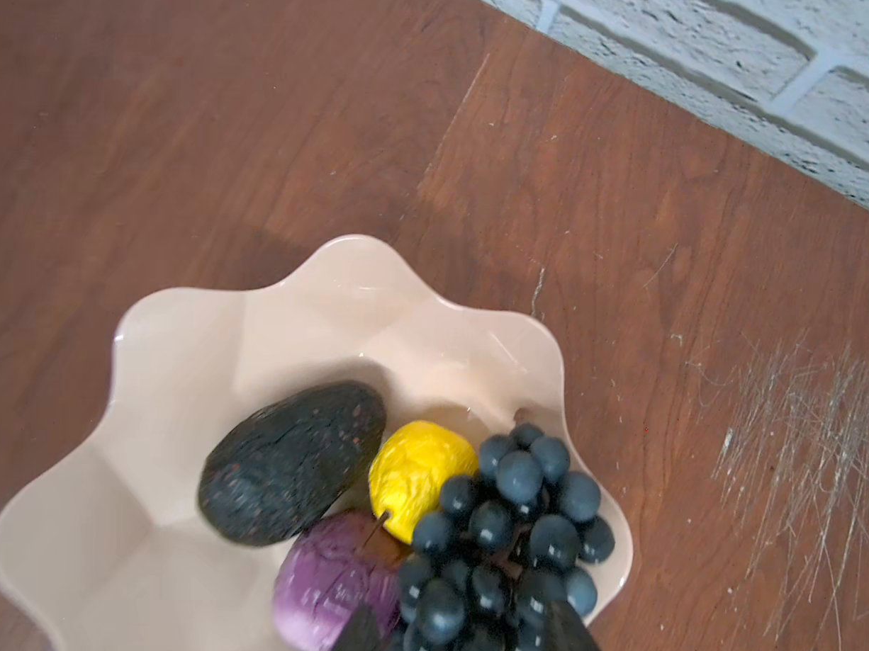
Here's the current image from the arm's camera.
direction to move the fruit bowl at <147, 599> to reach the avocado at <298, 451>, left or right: right
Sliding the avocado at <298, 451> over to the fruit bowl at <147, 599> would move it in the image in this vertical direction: down.
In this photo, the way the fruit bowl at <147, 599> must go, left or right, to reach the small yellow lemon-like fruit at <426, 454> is right.
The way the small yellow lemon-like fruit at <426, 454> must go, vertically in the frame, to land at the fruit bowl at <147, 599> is down.
